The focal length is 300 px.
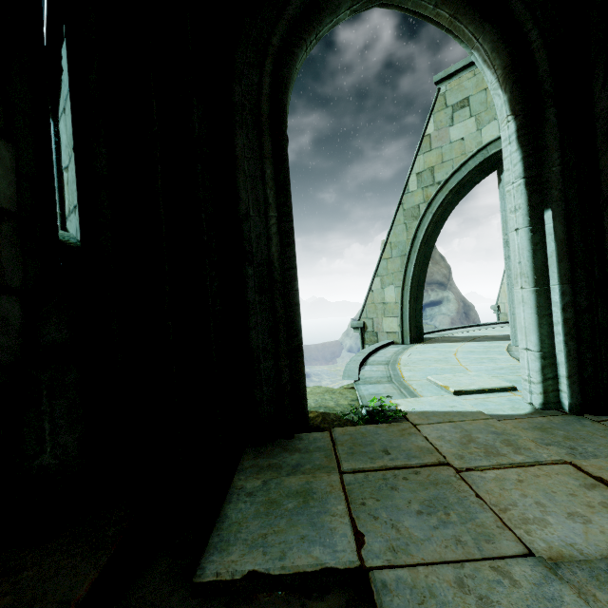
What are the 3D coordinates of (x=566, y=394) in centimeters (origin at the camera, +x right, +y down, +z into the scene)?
(262, 91, 303)

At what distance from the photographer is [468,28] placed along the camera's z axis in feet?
10.7

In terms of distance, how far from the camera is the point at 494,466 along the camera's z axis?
2.16 m

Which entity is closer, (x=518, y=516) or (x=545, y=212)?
(x=518, y=516)

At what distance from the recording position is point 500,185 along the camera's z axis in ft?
22.3

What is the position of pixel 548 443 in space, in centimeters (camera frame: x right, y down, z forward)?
(197, 112, 245)

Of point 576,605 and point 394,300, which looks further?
point 394,300

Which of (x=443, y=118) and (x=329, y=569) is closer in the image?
(x=329, y=569)

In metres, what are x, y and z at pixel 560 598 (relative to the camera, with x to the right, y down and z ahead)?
(0.98, 1.13, 1.17)

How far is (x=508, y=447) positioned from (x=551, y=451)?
11.4 inches

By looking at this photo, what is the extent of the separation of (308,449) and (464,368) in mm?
3660

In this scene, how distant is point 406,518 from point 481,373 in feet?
11.1

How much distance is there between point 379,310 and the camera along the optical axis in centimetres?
882

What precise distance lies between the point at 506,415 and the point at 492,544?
194cm

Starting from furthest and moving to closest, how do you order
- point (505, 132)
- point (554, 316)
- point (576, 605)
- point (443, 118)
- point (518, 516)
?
point (443, 118)
point (505, 132)
point (554, 316)
point (518, 516)
point (576, 605)

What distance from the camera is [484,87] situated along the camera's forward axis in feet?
22.1

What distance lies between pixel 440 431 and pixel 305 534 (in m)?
1.68

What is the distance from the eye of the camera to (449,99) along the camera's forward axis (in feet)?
23.7

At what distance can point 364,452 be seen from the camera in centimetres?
245

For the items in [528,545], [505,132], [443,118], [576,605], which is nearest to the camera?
[576,605]

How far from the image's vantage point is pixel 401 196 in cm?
815

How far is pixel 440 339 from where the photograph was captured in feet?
28.4

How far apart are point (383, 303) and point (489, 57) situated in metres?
6.07
